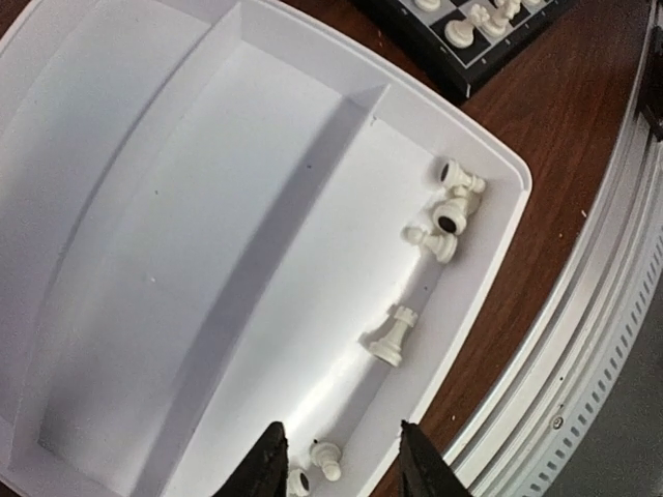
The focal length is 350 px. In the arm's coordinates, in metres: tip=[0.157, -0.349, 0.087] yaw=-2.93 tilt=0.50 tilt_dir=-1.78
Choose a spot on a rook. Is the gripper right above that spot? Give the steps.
Rook: at (394, 334)
Where the gripper would land: (311, 370)
Offset right in the picture ≈ 0.040 m
Offset up in the picture ≈ 0.018 m
Picture right, in the arm's axes = (cos(yaw), sin(yaw)) = (cos(-2.93), sin(-2.93)) = (-0.978, -0.210)
Picture up, in the arm's axes = (-sin(yaw), cos(yaw)) = (0.210, -0.978)
Move = offset right × picture right + offset up × picture up = 0.040 × (-0.978, -0.210) + 0.018 × (0.210, -0.978) = (-0.035, -0.026) m
New position = tip + move = (0.157, -0.349) + (-0.035, -0.026) = (0.122, -0.375) m
Distance to move = √((-0.035)² + (-0.026)²) = 0.044 m
Lined up (within 0.02 m)? 0.044 ≥ 0.02, so no
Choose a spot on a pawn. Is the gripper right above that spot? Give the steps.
Pawn: at (326, 459)
Where the gripper would land: (311, 370)
Offset right in the picture ≈ 0.007 m
Offset up in the picture ≈ -0.049 m
Picture right, in the arm's axes = (cos(yaw), sin(yaw)) = (cos(-2.93), sin(-2.93)) = (-0.978, -0.210)
Picture up, in the arm's axes = (-sin(yaw), cos(yaw)) = (0.210, -0.978)
Move = offset right × picture right + offset up × picture up = 0.007 × (-0.978, -0.210) + (-0.049) × (0.210, -0.978) = (-0.017, 0.046) m
New position = tip + move = (0.157, -0.349) + (-0.017, 0.046) = (0.140, -0.303) m
Distance to move = √((-0.017)² + 0.046²) = 0.049 m
Lined up (within 0.02 m)? 0.049 ≥ 0.02, so no
